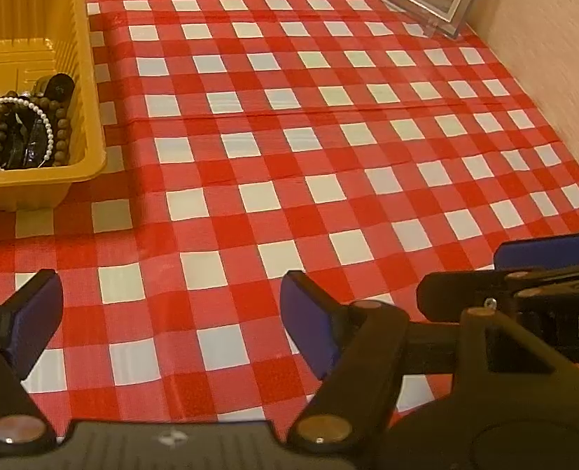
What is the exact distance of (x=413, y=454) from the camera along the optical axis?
0.061 m

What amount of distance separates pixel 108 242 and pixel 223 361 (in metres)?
0.113

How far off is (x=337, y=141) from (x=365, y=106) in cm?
6.4

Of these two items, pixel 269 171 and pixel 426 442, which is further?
pixel 269 171

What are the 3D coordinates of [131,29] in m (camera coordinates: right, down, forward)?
(-0.155, -0.206, 0.479)

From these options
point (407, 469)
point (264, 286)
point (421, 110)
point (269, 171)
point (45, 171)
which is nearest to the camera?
point (407, 469)

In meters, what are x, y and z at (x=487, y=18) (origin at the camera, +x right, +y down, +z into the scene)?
(0.278, -0.271, 0.622)

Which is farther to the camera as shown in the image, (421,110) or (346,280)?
(421,110)

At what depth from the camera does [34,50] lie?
0.432m

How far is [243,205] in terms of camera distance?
1.257 ft

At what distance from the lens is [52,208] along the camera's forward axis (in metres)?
0.340

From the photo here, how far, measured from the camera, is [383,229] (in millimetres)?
401

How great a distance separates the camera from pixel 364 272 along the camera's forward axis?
373mm

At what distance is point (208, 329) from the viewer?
0.320 m

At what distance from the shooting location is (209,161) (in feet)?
1.314

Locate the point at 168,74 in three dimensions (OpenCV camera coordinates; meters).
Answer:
(-0.108, -0.146, 0.450)

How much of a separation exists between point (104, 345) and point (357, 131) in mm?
285

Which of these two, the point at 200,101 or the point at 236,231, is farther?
the point at 200,101

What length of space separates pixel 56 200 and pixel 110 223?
41mm

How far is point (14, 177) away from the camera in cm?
27.2

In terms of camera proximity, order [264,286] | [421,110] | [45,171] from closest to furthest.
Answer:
[45,171], [264,286], [421,110]

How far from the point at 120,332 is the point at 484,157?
0.368 metres

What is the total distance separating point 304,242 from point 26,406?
0.318 meters
